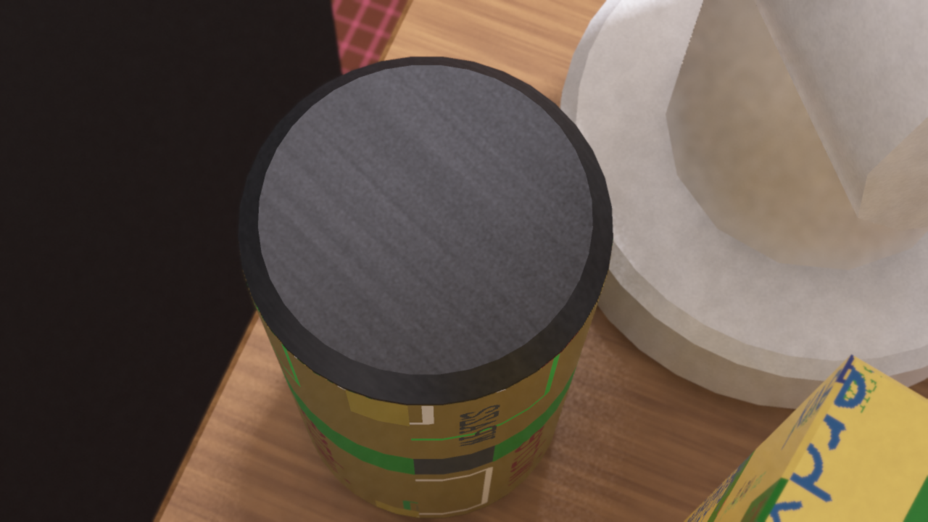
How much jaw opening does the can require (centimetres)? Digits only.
6.4

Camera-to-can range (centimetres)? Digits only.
22.8

